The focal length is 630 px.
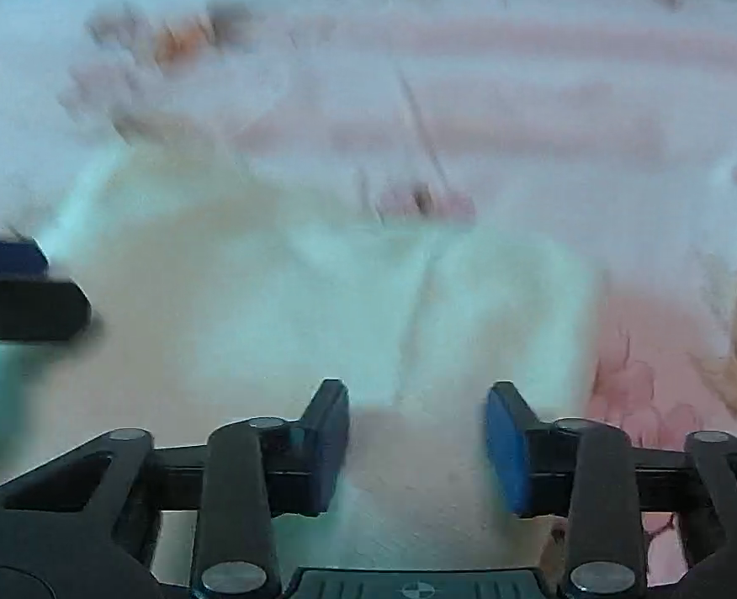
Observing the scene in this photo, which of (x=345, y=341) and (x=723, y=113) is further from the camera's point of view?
(x=723, y=113)

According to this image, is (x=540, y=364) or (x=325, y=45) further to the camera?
(x=325, y=45)

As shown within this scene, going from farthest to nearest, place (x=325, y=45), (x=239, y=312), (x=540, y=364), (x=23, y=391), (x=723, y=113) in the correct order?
(x=325, y=45)
(x=723, y=113)
(x=23, y=391)
(x=239, y=312)
(x=540, y=364)

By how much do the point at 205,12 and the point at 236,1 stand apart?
0.065ft

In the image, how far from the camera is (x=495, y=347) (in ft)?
0.47

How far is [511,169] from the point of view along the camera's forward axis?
9.48 inches

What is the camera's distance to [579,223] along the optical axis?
8.64 inches

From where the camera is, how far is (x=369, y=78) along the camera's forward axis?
0.28 meters

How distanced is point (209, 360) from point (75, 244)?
9.3 centimetres

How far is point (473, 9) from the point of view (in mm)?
309

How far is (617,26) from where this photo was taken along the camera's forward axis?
0.953 ft

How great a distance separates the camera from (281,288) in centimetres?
16.8

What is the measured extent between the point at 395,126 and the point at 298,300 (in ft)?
0.41

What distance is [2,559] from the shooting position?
0.06m

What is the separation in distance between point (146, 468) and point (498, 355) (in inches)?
3.36

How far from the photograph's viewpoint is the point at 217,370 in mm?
158

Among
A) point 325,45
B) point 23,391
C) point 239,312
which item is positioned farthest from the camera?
point 325,45

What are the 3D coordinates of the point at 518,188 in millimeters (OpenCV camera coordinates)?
(58, -43, 234)

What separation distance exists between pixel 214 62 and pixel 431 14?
0.383ft

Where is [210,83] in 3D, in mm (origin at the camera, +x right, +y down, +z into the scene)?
(-79, -104, 288)

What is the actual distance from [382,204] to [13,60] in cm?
27.5

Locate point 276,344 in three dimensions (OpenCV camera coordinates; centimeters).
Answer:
(-2.3, 1.1, 15.7)

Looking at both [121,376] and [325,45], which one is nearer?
[121,376]
